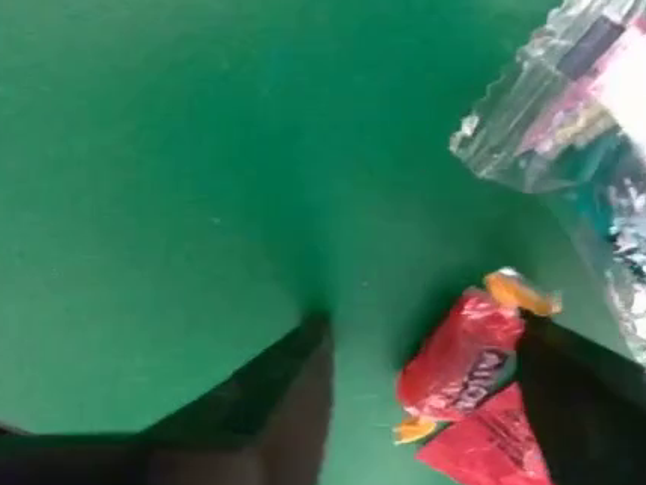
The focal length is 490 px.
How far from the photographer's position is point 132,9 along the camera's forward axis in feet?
0.251

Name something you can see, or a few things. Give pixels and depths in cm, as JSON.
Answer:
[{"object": "small crinkly red sweet", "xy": [456, 364], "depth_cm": 9.2}]

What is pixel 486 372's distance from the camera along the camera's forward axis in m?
0.093

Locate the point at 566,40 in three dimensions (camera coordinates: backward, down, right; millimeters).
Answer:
(-70, -31, 37)

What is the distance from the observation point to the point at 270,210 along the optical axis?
9.3 cm

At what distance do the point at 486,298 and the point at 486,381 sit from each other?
0.70 inches

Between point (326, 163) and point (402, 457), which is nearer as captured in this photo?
point (326, 163)

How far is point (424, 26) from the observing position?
0.236 feet

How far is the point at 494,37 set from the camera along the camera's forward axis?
71 millimetres

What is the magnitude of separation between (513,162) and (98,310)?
90 mm

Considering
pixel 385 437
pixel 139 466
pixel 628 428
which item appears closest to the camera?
pixel 139 466

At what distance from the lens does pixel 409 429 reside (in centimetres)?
11.7

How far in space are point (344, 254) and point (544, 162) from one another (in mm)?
40

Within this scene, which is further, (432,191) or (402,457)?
(402,457)

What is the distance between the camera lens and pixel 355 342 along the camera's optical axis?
108 millimetres

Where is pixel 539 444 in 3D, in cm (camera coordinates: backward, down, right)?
(-8.7, 3.8, 4.1)

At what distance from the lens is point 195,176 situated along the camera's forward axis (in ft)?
0.297
